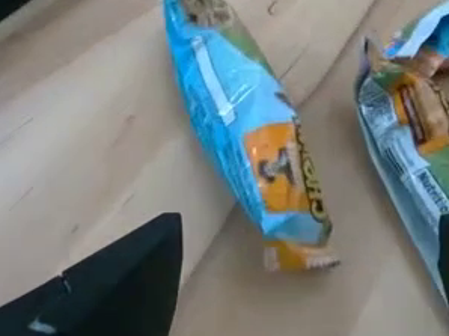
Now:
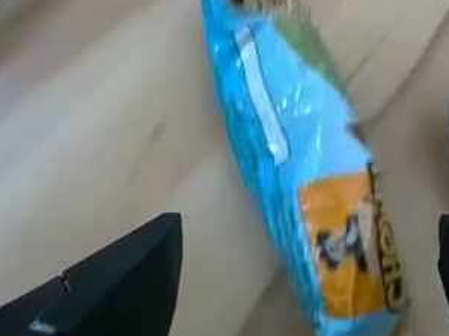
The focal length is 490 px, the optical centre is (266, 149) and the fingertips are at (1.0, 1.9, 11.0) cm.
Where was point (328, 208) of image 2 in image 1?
[265, 145]
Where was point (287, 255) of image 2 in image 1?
[236, 183]
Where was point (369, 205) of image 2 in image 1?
[295, 144]
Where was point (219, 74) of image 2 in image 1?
[180, 71]
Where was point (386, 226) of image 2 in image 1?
[308, 160]
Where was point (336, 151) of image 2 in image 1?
[270, 109]
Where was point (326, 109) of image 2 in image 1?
[261, 83]
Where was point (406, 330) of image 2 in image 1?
[327, 238]
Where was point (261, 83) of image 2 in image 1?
[212, 72]
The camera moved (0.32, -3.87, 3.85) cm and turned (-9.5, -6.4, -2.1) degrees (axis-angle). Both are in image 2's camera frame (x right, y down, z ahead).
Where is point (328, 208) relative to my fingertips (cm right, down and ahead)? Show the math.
Match in image 1: (265, 145)
Lens distortion: small
Corrected for the turn = (265, 145) rotated by (9.5, 6.4, 2.1) degrees = (322, 64)
Parallax in y = 64 - 208 = -144 px
Pixels from centre = 64 - 149 = -85 px
Depth = (focal length * move down - pixels from centre * move ahead) / parallax = (490 * (-3.87) - (-85) * 3.85) / (-144) = (-1896.3 - (-327.25)) / (-144) = -1569.05 / (-144) = 10.9 cm
Right of the camera = (x - centre x) * depth / focal length = (328 - 266) * 10.9 / 490 = 1.4 cm
Down from the camera = (y - centre y) * depth / focal length = (208 - 149) * 10.9 / 490 = 1.3 cm
From the fingertips = (right, down, depth) - fingertips = (1.4, 1.3, 10.9) - (1.0, 1.9, 11.0) = (0.4, -0.6, -0.1) cm
Would the fingertips close on that exact spot? yes
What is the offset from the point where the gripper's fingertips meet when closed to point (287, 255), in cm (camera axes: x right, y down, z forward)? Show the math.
Match in image 1: (236, 183)
Lens distortion: small
Corrected for the turn = (236, 183) rotated by (9.5, 6.4, 2.1) degrees = (291, 101)
Parallax in y = 101 - 255 = -154 px
Pixels from centre = 101 - 149 = -48 px
Depth = (focal length * move down - pixels from centre * move ahead) / parallax = (490 * (-3.87) - (-48) * 3.85) / (-154) = (-1896.3 - (-184.8)) / (-154) = -1711.5 / (-154) = 11.1 cm
Right of the camera = (x - centre x) * depth / focal length = (287 - 266) * 11.1 / 490 = 0.5 cm
Down from the camera = (y - centre y) * depth / focal length = (255 - 149) * 11.1 / 490 = 2.4 cm
From the fingertips = (right, down, depth) - fingertips = (0.5, 2.4, 11.1) - (1.0, 1.9, 11.0) = (-0.5, 0.5, 0.1) cm
Would the fingertips close on that exact spot? yes
